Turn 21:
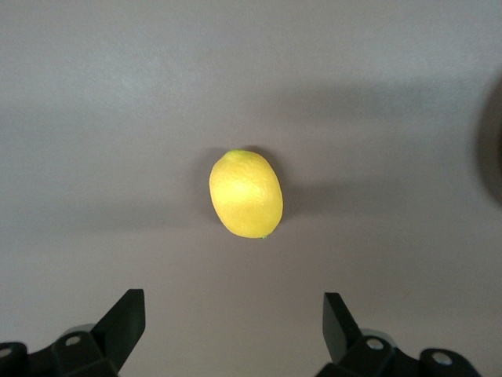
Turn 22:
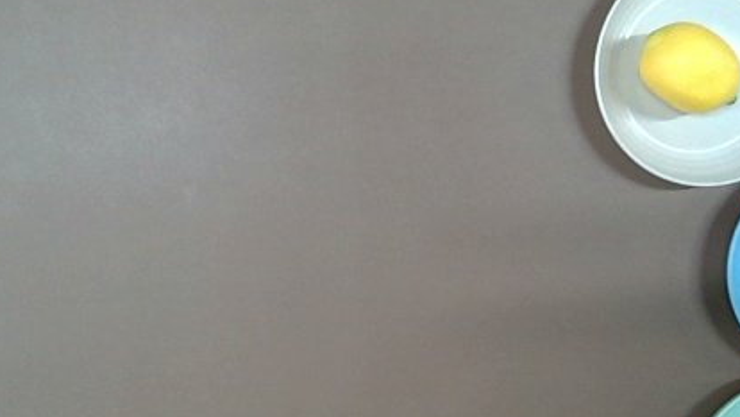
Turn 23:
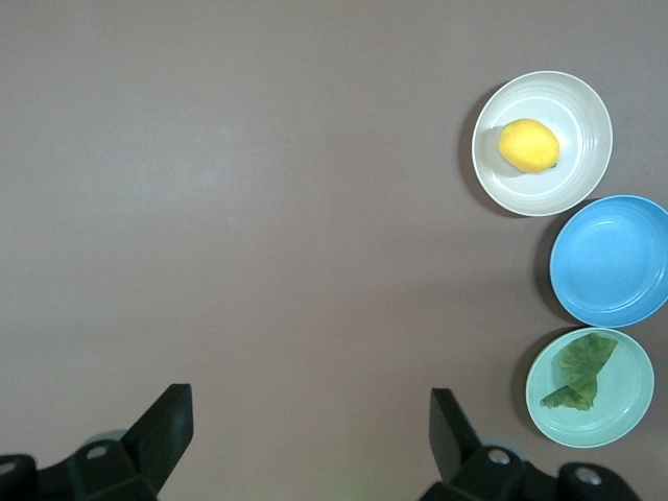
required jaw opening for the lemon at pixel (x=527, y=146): 8 centimetres.
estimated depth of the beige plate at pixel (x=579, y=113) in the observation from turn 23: 56 centimetres.
